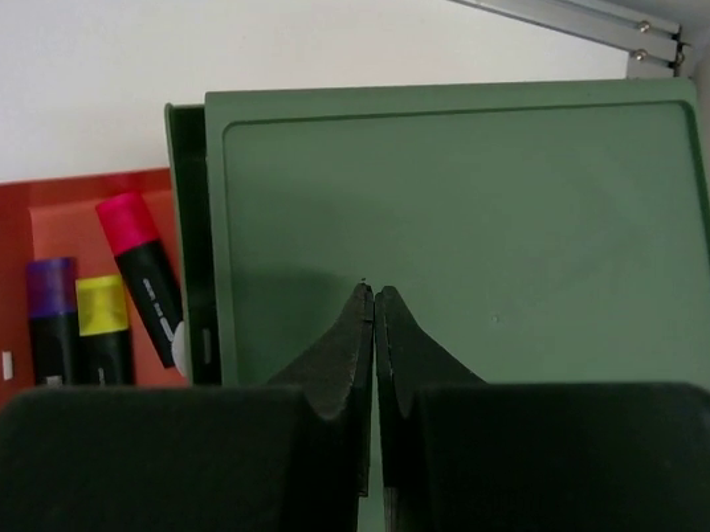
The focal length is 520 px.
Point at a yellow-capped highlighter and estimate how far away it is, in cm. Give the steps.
Position in the image: (102, 310)
Edge pixels: (80, 334), (128, 329)
Size in the image = sqrt((128 - 80)^2 + (334 - 329)^2) = 48 px
Real size: about 2.6 cm
Depth = focal length * real size / size in the image = 520 * 2.6 / 48 = 28.2 cm
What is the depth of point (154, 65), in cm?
40.1
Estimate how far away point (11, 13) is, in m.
0.389
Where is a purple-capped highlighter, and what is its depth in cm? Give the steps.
Position in the image: (52, 299)
Edge pixels: (30, 323), (77, 320)
Size in the image = sqrt((77 - 30)^2 + (323 - 320)^2) = 47 px
Real size: about 2.6 cm
Depth = focal length * real size / size in the image = 520 * 2.6 / 47 = 28.8 cm
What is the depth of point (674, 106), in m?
0.217
